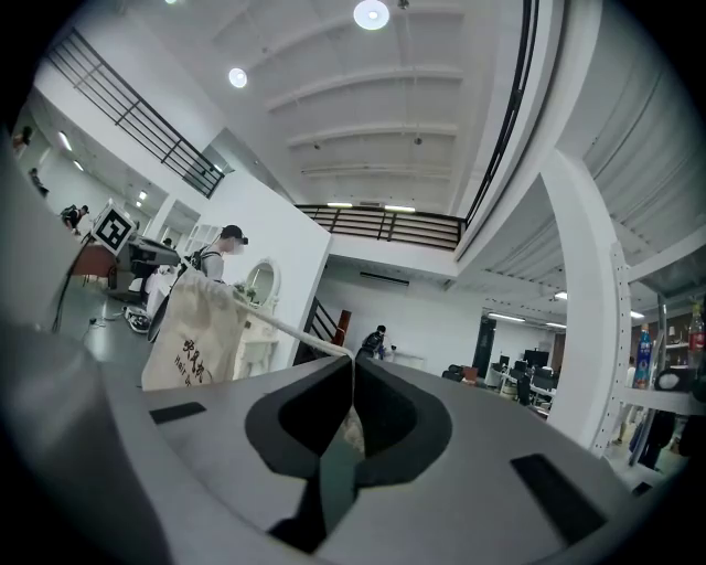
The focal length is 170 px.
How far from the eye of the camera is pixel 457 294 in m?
3.719

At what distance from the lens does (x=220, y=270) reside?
46.51 inches

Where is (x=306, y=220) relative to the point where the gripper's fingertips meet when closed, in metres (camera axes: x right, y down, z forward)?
(-0.614, -0.766, 1.894)

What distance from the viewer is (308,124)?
13.352 feet

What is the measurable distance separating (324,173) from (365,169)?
167.6 cm

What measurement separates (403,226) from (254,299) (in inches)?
118.56

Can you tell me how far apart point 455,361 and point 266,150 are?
8.315 metres

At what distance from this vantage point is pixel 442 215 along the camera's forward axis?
3.132m

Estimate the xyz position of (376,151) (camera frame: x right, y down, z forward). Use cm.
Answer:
(65.4, -387.6, 446.7)

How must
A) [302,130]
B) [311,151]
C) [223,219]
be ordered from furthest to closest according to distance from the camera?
[311,151], [302,130], [223,219]

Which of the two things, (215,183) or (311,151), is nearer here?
(215,183)

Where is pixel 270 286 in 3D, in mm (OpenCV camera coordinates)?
(-1012, 114, 1874)

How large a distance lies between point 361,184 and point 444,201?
3155 mm

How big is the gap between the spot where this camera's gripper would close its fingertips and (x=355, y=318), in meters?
4.194

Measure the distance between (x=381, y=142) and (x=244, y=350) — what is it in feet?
18.573

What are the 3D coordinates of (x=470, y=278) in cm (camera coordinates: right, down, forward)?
(218.1, 3.5, 282.0)

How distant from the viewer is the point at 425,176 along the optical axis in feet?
15.294

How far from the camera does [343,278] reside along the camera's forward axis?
4.561 meters

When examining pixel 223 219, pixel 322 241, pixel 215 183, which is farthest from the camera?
pixel 215 183

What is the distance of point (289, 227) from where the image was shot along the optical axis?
2050 millimetres

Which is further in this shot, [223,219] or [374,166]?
[374,166]

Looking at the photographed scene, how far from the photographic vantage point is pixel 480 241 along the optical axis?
5.857 ft

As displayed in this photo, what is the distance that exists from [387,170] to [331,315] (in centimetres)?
486.0

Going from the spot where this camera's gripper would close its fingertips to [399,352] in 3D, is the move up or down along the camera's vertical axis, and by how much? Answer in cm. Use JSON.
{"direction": "down", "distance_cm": 168.6}

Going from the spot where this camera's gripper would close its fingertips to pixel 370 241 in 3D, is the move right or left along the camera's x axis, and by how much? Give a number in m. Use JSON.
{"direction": "right", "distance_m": 0.302}

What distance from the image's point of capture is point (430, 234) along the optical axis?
10.360 ft

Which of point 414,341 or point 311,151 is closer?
point 414,341
